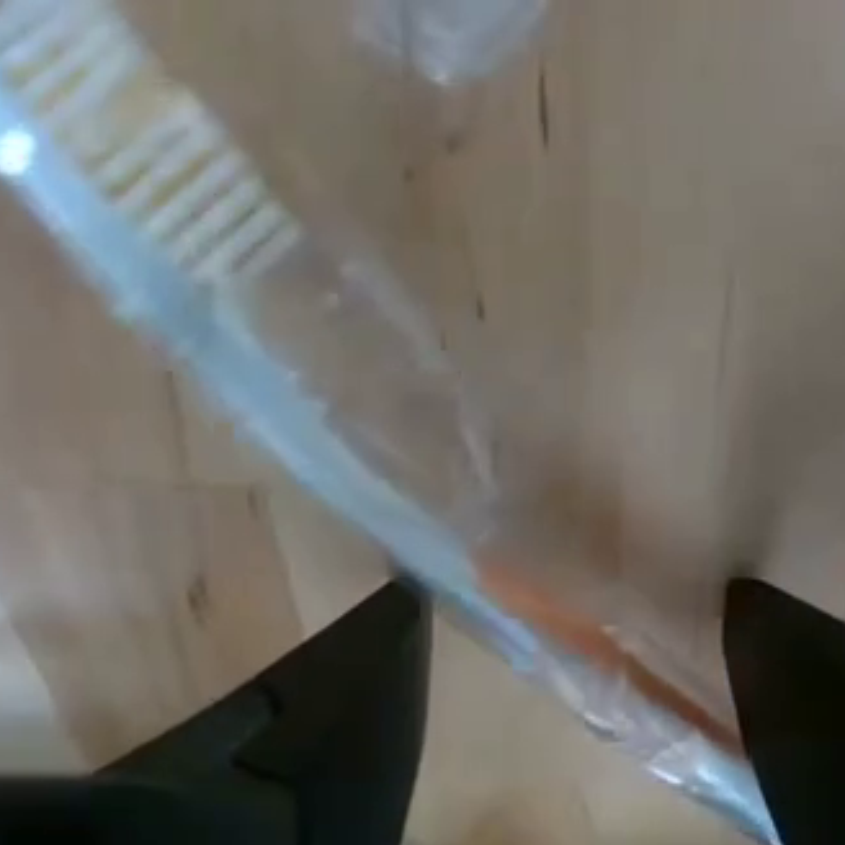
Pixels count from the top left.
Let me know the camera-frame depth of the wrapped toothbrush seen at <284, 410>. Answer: 9.6 cm.
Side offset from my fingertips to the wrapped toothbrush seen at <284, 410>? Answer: Left by 3.5 cm.
